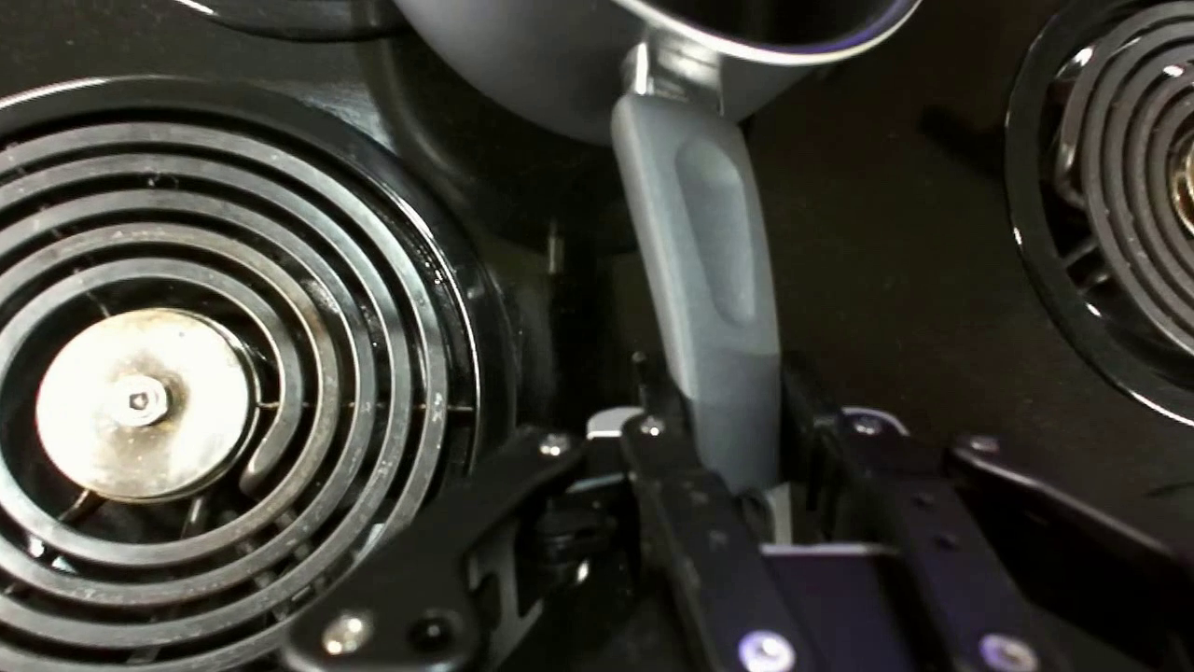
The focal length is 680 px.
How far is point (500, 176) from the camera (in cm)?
26.9
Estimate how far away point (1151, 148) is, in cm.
32.2
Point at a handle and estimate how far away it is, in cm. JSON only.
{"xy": [677, 146], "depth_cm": 16.7}
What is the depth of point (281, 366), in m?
0.228
